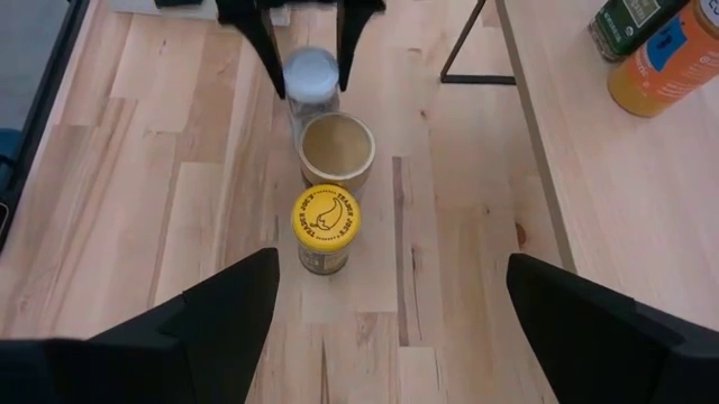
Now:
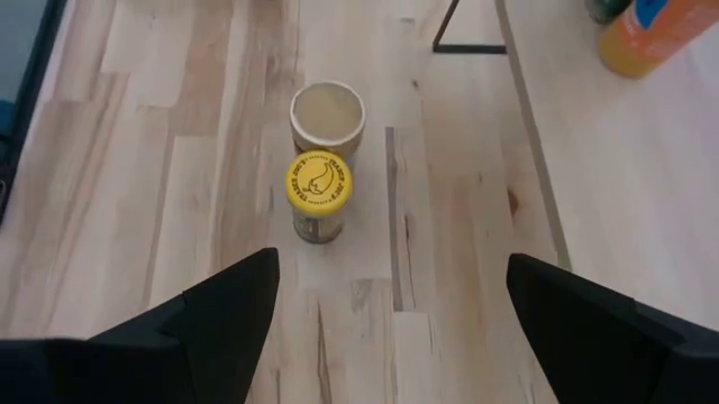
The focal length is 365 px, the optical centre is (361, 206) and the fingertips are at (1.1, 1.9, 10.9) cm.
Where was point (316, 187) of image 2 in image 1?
[324, 223]
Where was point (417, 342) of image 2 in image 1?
[423, 379]
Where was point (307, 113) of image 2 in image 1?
[315, 147]
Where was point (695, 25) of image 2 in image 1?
[708, 70]
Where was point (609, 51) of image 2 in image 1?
[620, 89]
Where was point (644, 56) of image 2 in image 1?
[655, 96]
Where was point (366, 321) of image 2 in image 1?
[371, 356]
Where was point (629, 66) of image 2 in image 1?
[641, 105]
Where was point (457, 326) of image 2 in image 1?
[464, 361]
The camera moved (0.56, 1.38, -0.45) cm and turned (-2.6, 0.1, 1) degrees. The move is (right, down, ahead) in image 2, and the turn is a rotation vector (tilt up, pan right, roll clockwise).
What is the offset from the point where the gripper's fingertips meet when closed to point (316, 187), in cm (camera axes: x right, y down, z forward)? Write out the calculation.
In image 1: (324, 223)
Lens distortion: small
With the camera's turn undone = (324, 223) rotated by (2.6, -0.1, -1) degrees = (324, 207)
Shift in y = 207 - 187 = 20 px
Pixels from centre = 207 - 206 = 1 px
Depth = (focal length * move down - pixels from centre * move ahead) / shift = (365 * 1.38 - 1 * (-0.45)) / 20 = (503.7 - (-0.45)) / 20 = 504.15 / 20 = 25.2 cm
Right of the camera = (x - centre x) * depth / focal length = (316 - 361) * 25.2 / 365 = -3.1 cm
Down from the camera = (y - centre y) * depth / focal length = (187 - 206) * 25.2 / 365 = -1.3 cm
From the fingertips = (right, down, depth) - fingertips = (-3.1, -1.3, 25.2) - (1.1, 1.9, 10.9) = (-4.2, -3.2, 14.3) cm
Between the fingers? no
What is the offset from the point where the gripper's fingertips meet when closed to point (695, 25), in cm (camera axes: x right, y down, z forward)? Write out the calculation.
In image 1: (708, 70)
Lens distortion: small
With the camera's turn undone = (708, 70) rotated by (2.6, -0.1, -1) degrees = (711, 45)
Shift in y = 45 - 25 = 20 px
Pixels from centre = 45 - 206 = -161 px
Depth = (focal length * move down - pixels from centre * move ahead) / shift = (365 * 1.38 - (-161) * (-0.45)) / 20 = (503.7 - 72.45) / 20 = 431.25 / 20 = 21.6 cm
Right of the camera ~ 20.0 cm
Down from the camera ~ -10.8 cm
From the fingertips = (right, down, depth) - fingertips = (20.0, -10.8, 21.6) - (1.1, 1.9, 10.9) = (18.9, -12.7, 10.7) cm
Between the fingers? no
